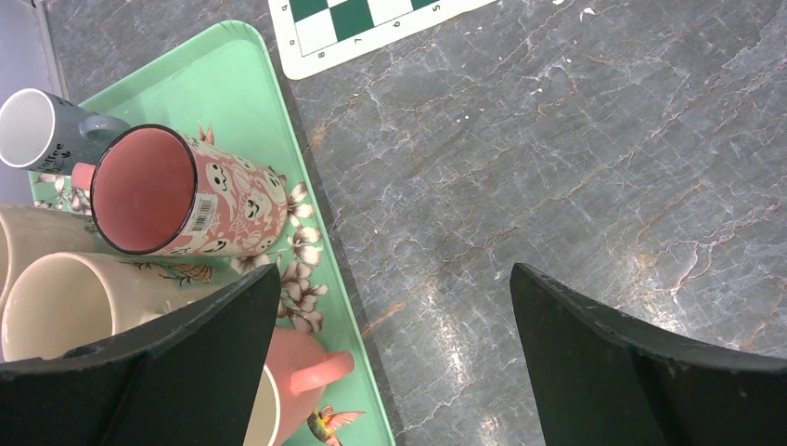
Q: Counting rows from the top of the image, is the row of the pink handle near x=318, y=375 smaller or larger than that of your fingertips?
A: Larger.
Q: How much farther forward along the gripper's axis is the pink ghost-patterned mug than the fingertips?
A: 13.4 cm.
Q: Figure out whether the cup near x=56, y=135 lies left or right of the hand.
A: Left.
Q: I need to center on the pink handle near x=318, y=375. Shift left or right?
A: Left.
